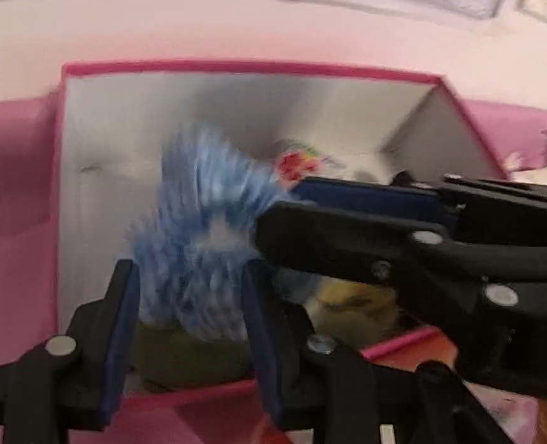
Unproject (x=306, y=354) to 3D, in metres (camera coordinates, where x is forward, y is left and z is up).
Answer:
(0.080, -0.008, -0.028)

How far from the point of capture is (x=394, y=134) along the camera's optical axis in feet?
1.07

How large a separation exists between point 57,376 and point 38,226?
0.691ft

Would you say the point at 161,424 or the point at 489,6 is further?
the point at 489,6

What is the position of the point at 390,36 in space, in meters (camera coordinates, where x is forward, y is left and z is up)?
(0.292, -0.106, 0.150)

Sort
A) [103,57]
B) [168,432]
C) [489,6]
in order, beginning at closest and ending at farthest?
[168,432]
[103,57]
[489,6]

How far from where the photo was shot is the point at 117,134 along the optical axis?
233 millimetres

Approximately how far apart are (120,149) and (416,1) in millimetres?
264

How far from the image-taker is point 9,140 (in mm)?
221

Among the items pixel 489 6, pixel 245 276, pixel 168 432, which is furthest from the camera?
pixel 489 6

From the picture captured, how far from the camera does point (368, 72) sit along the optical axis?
9.95 inches

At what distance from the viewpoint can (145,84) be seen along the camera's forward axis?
20.6 cm

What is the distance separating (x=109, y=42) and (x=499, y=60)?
0.40m

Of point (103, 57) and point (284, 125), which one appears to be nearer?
point (103, 57)

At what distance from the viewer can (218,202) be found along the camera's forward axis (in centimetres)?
11.6

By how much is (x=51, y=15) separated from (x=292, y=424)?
0.25m

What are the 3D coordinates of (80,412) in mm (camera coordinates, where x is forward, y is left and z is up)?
(61, 34, -38)

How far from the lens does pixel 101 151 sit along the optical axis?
242 mm

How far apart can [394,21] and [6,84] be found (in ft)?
1.01

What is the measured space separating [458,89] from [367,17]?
0.17m

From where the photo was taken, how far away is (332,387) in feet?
0.23

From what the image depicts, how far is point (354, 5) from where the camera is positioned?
25.8 cm
